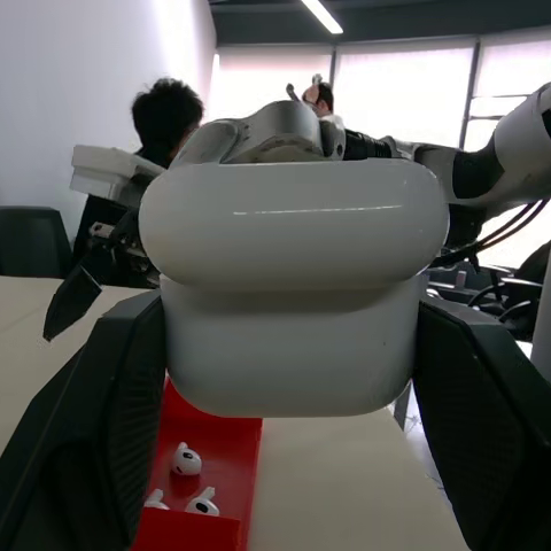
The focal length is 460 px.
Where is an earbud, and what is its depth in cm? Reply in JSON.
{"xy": [186, 462], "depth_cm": 28.3}
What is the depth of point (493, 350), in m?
0.069
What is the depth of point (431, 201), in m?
0.075
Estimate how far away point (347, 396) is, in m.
0.086
